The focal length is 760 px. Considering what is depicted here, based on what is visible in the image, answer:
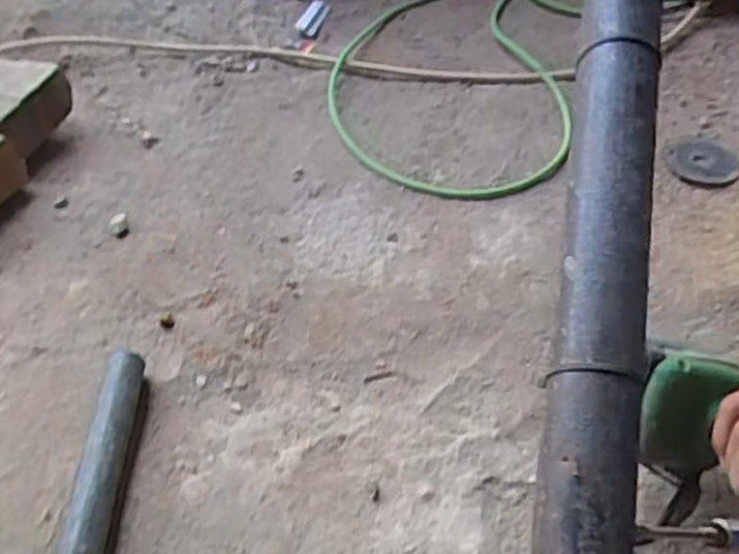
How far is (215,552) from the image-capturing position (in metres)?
0.53

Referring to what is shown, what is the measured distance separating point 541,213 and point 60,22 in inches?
26.00

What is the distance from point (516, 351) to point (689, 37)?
21.42 inches

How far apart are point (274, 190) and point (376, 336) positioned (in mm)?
215

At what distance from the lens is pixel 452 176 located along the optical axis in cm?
76.7

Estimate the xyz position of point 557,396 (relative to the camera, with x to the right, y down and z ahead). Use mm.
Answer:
(59, 37, 237)

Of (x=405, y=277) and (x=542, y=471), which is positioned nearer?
(x=542, y=471)

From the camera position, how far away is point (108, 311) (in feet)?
2.21

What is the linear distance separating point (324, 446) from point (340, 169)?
32.0 centimetres

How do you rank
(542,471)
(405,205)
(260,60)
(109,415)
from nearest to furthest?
(542,471) < (109,415) < (405,205) < (260,60)

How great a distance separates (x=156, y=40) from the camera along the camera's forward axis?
3.133ft

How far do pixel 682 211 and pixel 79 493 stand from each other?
0.57m

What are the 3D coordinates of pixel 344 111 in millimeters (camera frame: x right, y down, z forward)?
(-27, -182, 841)

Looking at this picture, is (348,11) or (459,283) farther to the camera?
(348,11)

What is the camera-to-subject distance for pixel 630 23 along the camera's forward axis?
27.8cm

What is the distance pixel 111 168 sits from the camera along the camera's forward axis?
0.81 metres

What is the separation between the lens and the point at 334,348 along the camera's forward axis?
2.095 ft

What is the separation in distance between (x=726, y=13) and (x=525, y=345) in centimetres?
61.6

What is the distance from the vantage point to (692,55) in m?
0.90

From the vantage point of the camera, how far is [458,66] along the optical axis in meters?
0.91

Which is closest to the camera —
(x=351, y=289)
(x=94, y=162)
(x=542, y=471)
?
(x=542, y=471)

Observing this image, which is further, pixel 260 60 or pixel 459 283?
pixel 260 60

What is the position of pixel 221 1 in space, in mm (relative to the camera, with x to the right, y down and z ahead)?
(-198, -369, 1030)
